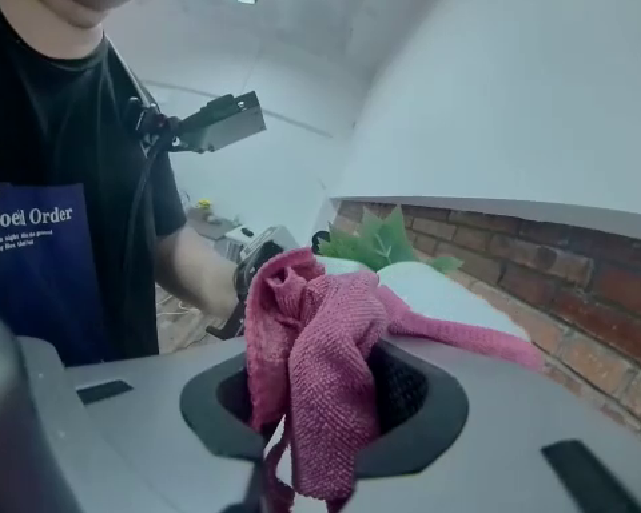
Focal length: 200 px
From the viewpoint of this photo, pixel (406, 357) is 73 millimeters away.
Between pixel (367, 107) and the cloth at pixel (314, 361), the object deeper in the scene is pixel (367, 107).
Of pixel (168, 282) and pixel (234, 75), the one with the larger depth is pixel (234, 75).
The depth of pixel (235, 167) exceeds that of pixel (465, 267) by 1782 millimeters.
In the real scene, pixel (406, 357) and the cloth at pixel (314, 361) are separated by 36 millimeters, point to point.
From the viewpoint of this photo, pixel (294, 111) is 2054 millimeters away.
